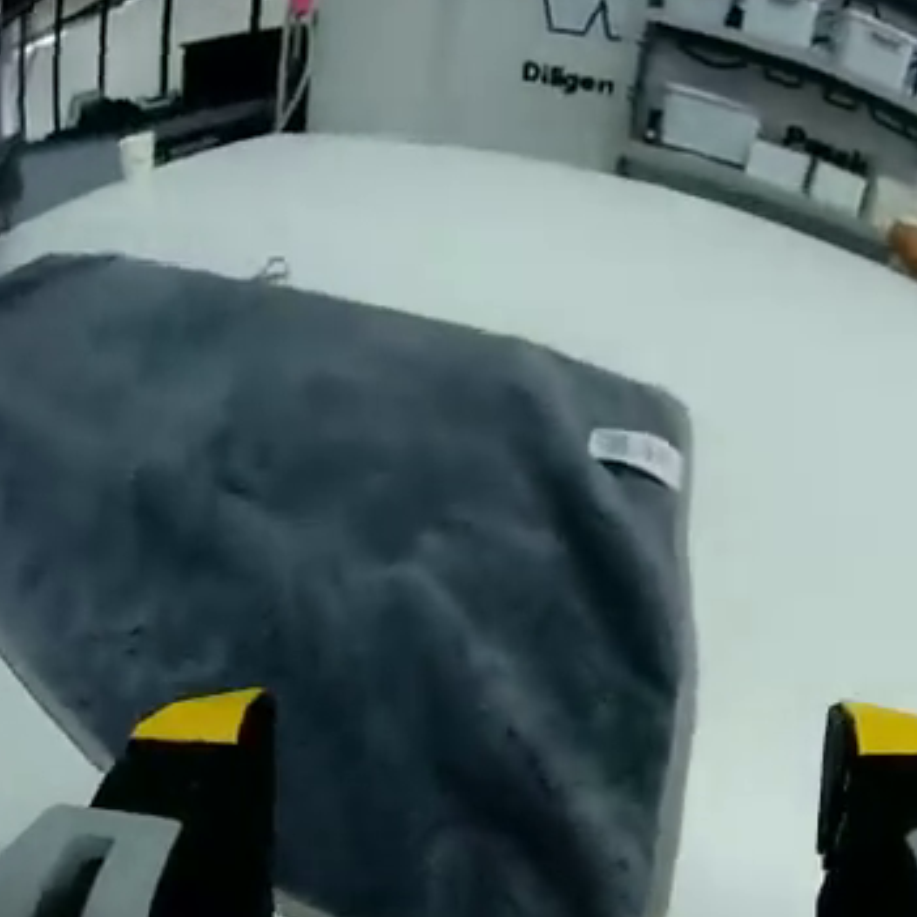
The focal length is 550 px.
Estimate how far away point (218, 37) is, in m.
2.459
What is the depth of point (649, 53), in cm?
199.8
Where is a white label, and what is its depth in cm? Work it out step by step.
Position in the image: (638, 450)
Edges: (591, 433), (683, 470)
Apparent size = √((683 - 591)² + (470 - 433)²) = 99 px
Actual size ≈ 5.4 cm
Distance = focal length · actual size / apparent size = 550 · 5.4 / 99 = 30.0 cm
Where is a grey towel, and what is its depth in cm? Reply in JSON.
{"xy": [184, 484], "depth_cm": 22.8}
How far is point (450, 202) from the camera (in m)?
0.653
